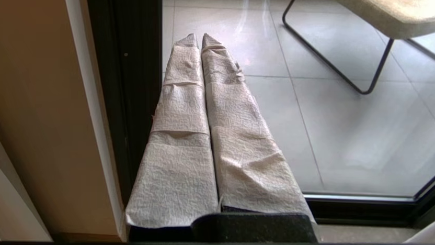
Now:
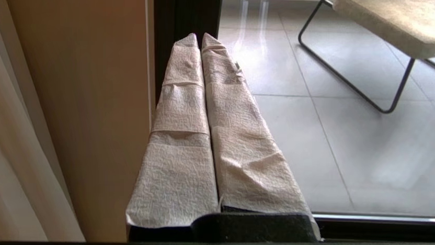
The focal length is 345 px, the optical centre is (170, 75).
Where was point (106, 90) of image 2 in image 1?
[38, 68]
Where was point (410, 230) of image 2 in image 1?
[376, 209]
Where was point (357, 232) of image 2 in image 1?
[324, 211]
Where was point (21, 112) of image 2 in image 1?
out of view
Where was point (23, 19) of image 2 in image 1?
out of view
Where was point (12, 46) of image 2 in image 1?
out of view
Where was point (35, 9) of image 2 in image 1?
out of view
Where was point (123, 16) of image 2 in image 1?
out of view
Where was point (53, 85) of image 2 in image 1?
out of view
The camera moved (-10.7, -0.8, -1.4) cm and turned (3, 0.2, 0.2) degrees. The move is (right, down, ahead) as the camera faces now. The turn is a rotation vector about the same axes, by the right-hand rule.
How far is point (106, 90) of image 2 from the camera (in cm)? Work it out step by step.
Match in image 1: (38, 68)
Lens distortion: small
Corrected for the turn = (38, 68) rotated by (-3, -0.2, -0.2) degrees = (37, 87)
Disparity in x = 37 - 106 = -69 px
Pixels from centre = 37 - 170 = -133 px
Depth = (focal length · move right - pixels from centre · move ahead) / disparity = (345 · (-10.7) - (-133) · (-1.4)) / (-69) = (-3691.5 - 186.2) / (-69) = -3877.7 / (-69) = 56.2 cm
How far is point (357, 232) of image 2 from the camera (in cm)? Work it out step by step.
Match in image 1: (324, 211)
Lens distortion: small
Corrected for the turn = (324, 211) rotated by (-3, -0.2, -0.2) degrees = (327, 232)
Disparity in x = 327 - 357 = -30 px
Pixels from centre = 327 - 170 = 157 px
Depth = (focal length · move right - pixels from centre · move ahead) / disparity = (345 · (-10.7) - 157 · (-1.4)) / (-30) = (-3691.5 - (-219.8)) / (-30) = -3471.7 / (-30) = 115.7 cm
